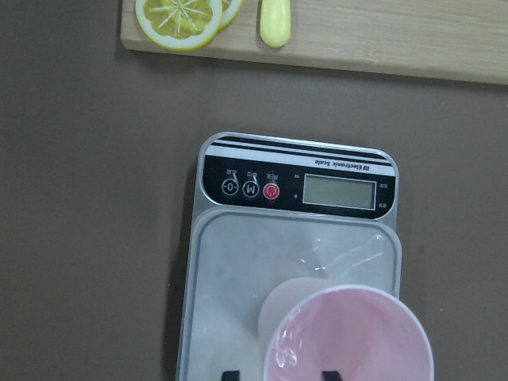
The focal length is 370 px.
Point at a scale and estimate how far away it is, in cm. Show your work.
Pixel: (288, 209)
Edges: (189, 255), (399, 276)
Apparent size = sqrt((399 - 189)^2 + (276 - 255)^2) = 211 px
Physical size ≈ 14.2 cm
Depth = focal length * physical size / apparent size = 370 * 14.2 / 211 = 24.9 cm
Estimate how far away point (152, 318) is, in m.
0.27
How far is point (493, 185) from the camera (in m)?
0.31
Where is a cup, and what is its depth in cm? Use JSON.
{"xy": [352, 332], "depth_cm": 22.3}
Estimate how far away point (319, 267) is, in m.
0.24
